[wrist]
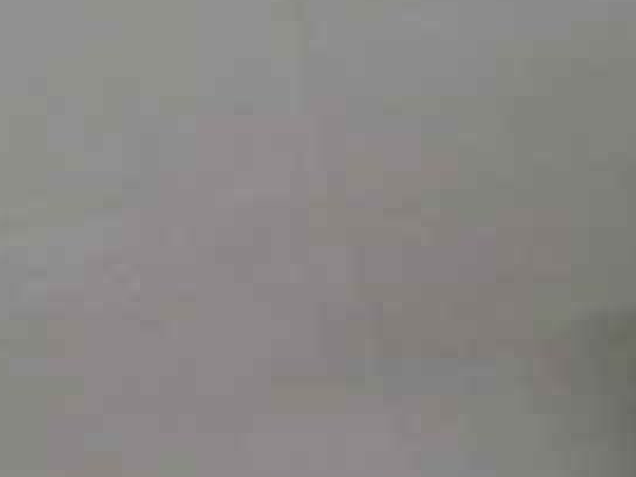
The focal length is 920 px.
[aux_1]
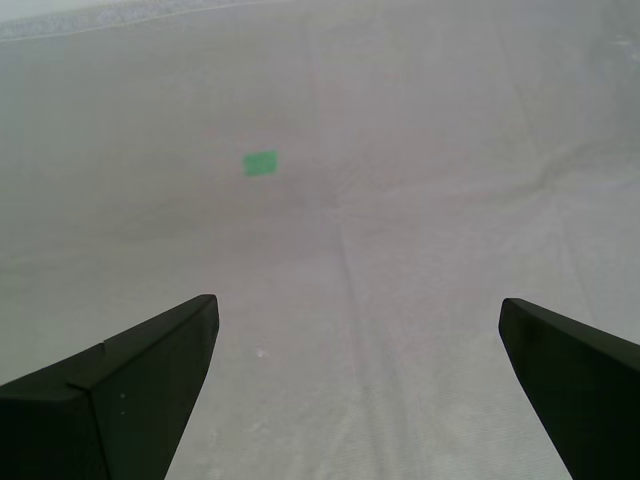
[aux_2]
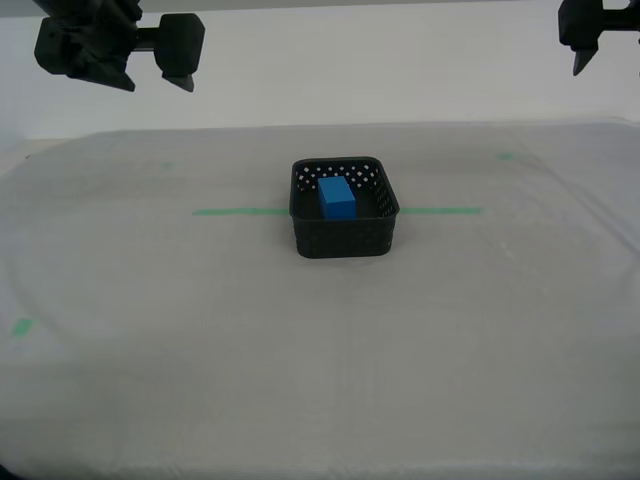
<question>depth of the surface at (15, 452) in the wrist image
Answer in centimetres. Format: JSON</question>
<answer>{"answer_cm": 29.4}</answer>
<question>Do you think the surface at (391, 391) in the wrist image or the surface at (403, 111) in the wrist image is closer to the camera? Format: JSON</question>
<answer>{"answer": "surface at (391, 391) in the wrist image"}</answer>
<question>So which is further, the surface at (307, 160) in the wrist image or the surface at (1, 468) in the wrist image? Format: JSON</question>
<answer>{"answer": "surface at (307, 160) in the wrist image"}</answer>
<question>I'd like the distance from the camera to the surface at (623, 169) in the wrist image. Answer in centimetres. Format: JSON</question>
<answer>{"answer_cm": 38.2}</answer>
